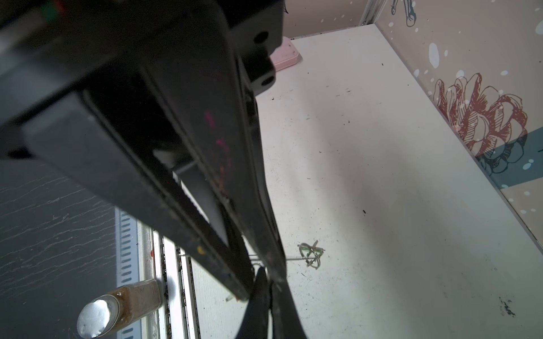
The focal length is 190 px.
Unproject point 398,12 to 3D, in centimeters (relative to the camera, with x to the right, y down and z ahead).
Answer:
(40.9, -46.3, 60.8)

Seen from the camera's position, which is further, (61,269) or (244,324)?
(61,269)

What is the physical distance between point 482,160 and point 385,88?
300 millimetres

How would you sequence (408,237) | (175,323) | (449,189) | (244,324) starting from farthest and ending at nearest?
(449,189) > (408,237) > (175,323) > (244,324)

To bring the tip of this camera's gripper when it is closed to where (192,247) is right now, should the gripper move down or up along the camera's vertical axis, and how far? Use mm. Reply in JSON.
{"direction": "up", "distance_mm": 26}

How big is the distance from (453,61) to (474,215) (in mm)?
375

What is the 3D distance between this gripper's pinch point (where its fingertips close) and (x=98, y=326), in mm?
296

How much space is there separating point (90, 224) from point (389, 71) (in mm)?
852

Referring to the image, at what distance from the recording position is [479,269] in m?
0.388

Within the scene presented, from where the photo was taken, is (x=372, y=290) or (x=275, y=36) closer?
(x=275, y=36)

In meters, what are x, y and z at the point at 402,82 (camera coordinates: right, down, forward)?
(0.394, -0.235, 0.569)

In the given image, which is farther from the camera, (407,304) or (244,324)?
(407,304)

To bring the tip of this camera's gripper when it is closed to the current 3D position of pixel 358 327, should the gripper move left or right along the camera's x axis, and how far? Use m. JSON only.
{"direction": "right", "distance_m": 0.161}

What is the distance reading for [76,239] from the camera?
38.5 cm

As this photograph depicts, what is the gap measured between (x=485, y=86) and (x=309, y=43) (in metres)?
0.465

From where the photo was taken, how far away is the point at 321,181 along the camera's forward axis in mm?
448

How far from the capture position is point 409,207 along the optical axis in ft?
1.415

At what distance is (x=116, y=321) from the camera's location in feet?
0.833

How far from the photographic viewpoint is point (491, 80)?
44.7cm

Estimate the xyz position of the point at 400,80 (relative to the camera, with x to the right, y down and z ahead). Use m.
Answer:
(0.391, -0.244, 0.573)

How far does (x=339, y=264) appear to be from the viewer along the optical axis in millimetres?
385

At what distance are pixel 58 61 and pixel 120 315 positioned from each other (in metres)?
0.344

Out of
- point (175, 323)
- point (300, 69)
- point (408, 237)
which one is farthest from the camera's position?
point (300, 69)

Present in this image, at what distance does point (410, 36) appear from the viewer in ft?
1.949

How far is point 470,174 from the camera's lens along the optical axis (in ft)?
1.526

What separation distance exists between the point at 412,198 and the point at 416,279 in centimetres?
15.9

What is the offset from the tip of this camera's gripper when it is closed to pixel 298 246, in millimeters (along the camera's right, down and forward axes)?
(59, 104, 300)
